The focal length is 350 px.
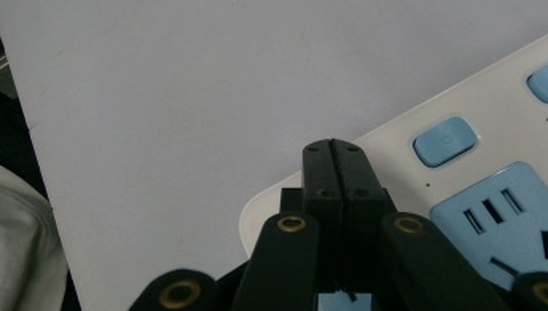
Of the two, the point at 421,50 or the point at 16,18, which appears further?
the point at 16,18

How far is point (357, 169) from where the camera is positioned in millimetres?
83

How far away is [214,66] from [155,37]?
4.3 centimetres

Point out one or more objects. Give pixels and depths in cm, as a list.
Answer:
- small blue switch (445, 141): 10.7 cm
- power strip (515, 149): 10.1 cm
- blue socket (515, 227): 9.6 cm

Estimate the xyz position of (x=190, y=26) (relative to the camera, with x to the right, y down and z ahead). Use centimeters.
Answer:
(-4.5, -7.0, 18.7)

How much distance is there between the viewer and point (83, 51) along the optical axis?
0.668 ft

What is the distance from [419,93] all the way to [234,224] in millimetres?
96

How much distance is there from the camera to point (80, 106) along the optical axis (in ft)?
0.63

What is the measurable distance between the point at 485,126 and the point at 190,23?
0.499 feet

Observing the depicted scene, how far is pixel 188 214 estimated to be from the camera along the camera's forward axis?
15.8 centimetres

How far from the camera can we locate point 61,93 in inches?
7.87

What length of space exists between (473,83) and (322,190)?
0.238ft

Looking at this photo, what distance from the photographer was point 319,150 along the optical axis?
0.314ft

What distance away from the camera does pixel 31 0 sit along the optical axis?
0.23m

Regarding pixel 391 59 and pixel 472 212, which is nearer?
pixel 472 212

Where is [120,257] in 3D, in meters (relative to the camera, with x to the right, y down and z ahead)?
(-0.069, 0.046, 0.162)

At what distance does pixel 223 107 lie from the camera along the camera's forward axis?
168 millimetres

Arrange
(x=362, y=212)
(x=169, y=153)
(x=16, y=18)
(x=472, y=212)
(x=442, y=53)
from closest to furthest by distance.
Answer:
(x=362, y=212), (x=472, y=212), (x=442, y=53), (x=169, y=153), (x=16, y=18)
